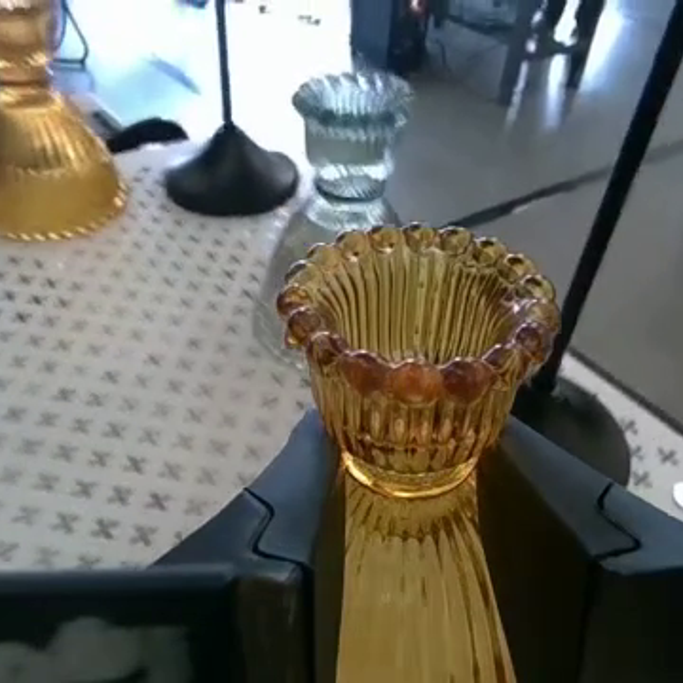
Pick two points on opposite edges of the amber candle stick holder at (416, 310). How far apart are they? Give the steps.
True size ≈ 3.6 cm
Edge pixels: (287, 275), (510, 409)
Size in pixels = √((510 − 287)² + (409 − 275)²) = 260 px
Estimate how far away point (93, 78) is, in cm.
305.6
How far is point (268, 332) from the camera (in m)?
0.239
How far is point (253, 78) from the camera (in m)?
3.330
